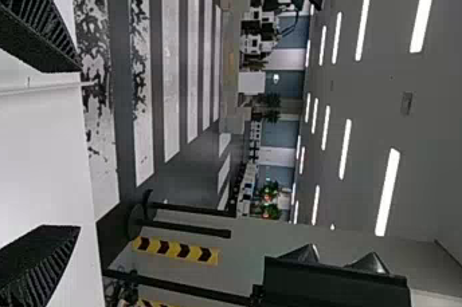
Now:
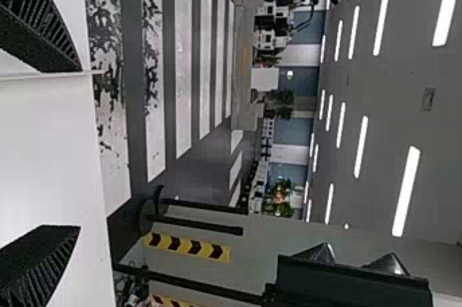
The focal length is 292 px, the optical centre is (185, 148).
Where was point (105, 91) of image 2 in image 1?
[93, 97]
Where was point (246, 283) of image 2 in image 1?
[234, 285]
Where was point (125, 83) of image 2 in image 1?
[113, 89]
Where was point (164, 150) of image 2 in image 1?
[152, 155]
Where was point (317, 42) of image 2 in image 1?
[302, 46]
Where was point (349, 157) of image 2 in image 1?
[334, 159]
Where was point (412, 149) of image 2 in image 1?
[393, 150]
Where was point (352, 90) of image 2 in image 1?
[336, 94]
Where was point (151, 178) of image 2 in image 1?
[139, 183]
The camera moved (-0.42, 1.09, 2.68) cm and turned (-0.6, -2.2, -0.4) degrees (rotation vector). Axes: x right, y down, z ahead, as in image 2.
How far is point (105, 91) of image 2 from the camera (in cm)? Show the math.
In image 1: (93, 97)
Lens distortion: small
Corrected for the turn = (93, 97) rotated by (0.6, 2.2, 0.4) degrees = (105, 94)
Shift in y = 94 − 91 = 3 px, too small to triangulate
Estimated depth ≈ 192.7 cm
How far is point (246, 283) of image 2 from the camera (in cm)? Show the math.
In image 1: (234, 285)
Lens distortion: small
Corrected for the turn = (234, 285) rotated by (0.6, 2.2, 0.4) degrees = (244, 283)
Shift in x = 244 − 246 = -2 px, too small to triangulate
Estimated depth ≈ 248.4 cm
